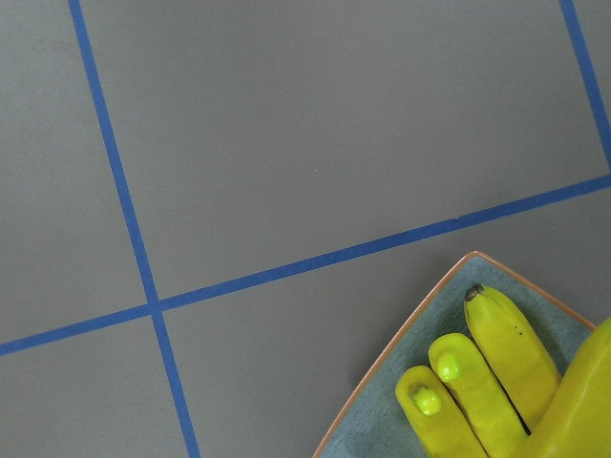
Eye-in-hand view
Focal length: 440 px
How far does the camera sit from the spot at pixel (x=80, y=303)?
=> 15.5 inches
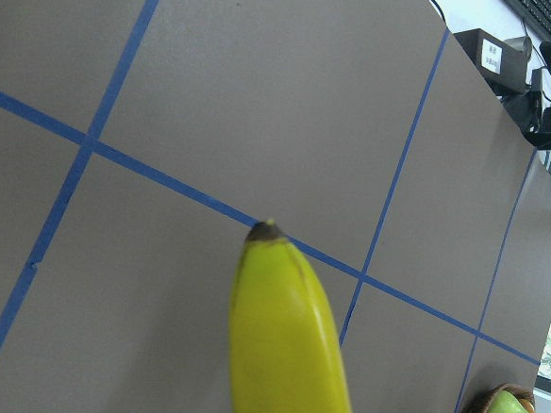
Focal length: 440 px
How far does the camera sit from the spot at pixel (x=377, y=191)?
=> 23.6 inches
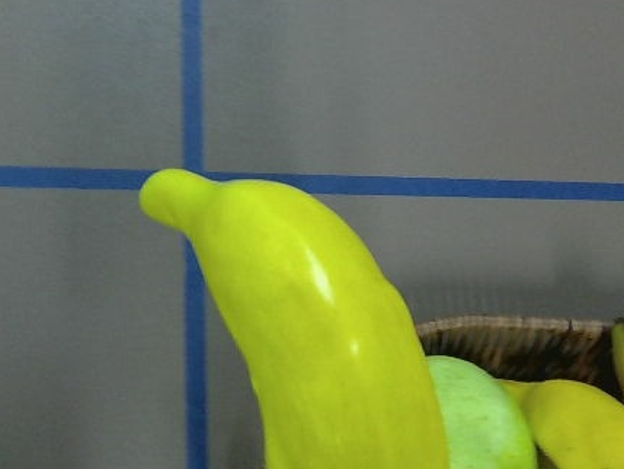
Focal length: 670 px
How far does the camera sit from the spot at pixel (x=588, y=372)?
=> 13.1 inches
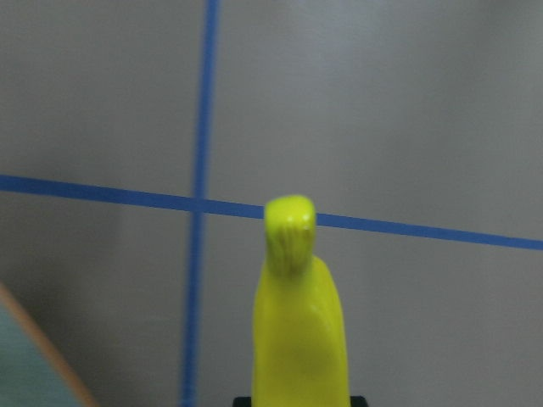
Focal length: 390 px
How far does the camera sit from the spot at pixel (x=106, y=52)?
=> 11.0 inches
